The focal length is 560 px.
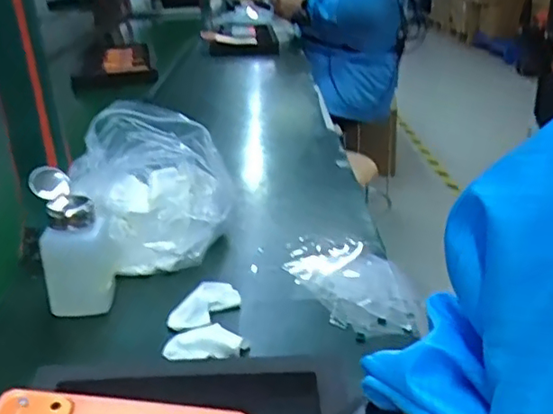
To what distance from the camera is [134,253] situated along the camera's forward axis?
56.3 cm

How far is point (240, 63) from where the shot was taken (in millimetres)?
1637

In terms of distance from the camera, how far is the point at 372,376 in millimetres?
316

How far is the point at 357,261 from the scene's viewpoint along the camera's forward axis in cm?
59.9

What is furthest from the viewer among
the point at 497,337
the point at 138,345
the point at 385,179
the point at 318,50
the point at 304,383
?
the point at 385,179

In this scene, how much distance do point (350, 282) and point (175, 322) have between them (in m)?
0.178

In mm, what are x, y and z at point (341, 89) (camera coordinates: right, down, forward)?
(212, -382, 1830)

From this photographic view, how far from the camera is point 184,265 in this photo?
580mm

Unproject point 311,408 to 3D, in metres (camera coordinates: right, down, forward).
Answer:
(0.023, 0.135, 0.378)

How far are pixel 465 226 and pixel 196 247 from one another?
1.193 ft

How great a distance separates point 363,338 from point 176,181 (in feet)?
0.840

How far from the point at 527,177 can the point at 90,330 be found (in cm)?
39.8

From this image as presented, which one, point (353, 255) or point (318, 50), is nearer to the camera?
point (353, 255)

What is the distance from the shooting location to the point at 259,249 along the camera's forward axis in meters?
0.613

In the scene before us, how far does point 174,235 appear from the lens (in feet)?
1.923

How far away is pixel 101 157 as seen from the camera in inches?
22.90

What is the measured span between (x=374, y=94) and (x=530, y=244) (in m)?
1.754

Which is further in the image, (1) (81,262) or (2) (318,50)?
(2) (318,50)

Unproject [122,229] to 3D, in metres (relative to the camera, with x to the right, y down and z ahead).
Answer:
(-0.157, 0.022, 0.572)

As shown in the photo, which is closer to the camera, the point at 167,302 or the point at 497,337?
the point at 497,337

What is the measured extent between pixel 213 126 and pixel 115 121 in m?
0.968

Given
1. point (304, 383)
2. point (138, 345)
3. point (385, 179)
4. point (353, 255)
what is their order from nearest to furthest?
1. point (304, 383)
2. point (138, 345)
3. point (353, 255)
4. point (385, 179)

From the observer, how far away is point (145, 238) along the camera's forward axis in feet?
1.864
